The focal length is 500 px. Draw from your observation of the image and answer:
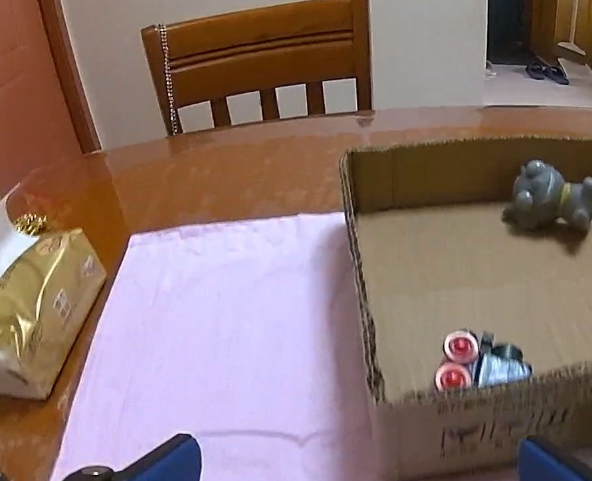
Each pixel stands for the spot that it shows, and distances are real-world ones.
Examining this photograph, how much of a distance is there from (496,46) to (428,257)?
388.1 cm

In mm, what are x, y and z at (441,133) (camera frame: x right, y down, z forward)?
(168, -131, 563)

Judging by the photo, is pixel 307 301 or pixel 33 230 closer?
pixel 307 301

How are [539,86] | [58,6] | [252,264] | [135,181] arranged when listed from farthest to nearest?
[539,86]
[58,6]
[135,181]
[252,264]

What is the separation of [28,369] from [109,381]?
60 millimetres

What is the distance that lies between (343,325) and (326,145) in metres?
0.292

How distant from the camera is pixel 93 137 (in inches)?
84.06

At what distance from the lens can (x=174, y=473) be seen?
0.403 ft

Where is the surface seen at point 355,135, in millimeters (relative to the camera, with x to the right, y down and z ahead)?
(68, -125, 579)

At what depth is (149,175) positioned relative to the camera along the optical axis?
1.879 ft

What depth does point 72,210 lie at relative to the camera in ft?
1.766

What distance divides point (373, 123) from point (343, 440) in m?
0.440

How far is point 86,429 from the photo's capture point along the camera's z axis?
0.938ft

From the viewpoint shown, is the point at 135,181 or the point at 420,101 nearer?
the point at 135,181

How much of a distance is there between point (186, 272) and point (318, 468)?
212 millimetres

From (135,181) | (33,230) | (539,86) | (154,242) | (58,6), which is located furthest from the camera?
(539,86)

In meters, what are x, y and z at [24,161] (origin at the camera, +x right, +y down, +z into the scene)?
(-1.047, -0.338, 1.698)

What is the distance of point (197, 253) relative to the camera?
42.1 cm

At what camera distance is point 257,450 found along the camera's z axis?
0.259 meters

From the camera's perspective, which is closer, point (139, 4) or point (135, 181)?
point (135, 181)

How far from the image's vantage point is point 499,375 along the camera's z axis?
8.94 inches

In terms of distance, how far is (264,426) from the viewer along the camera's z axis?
0.888 feet

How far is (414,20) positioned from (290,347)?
6.368 feet
